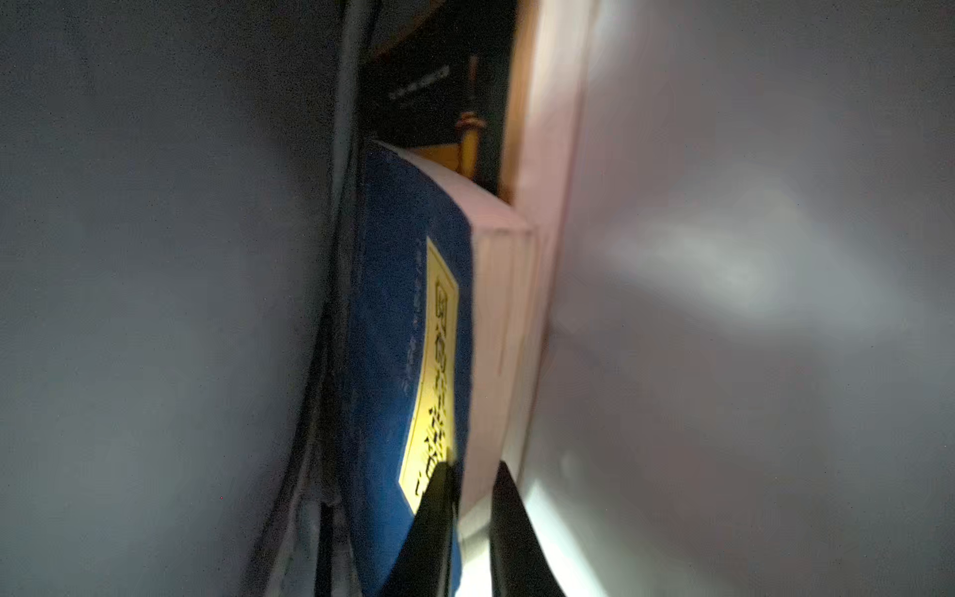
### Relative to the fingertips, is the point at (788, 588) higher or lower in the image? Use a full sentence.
The point at (788, 588) is lower in the image.

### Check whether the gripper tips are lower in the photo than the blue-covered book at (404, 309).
Yes.

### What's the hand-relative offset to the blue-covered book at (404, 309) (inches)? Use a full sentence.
My fingers reach the blue-covered book at (404, 309) once I move 0.9 inches left, 1.2 inches up and 1.5 inches forward.

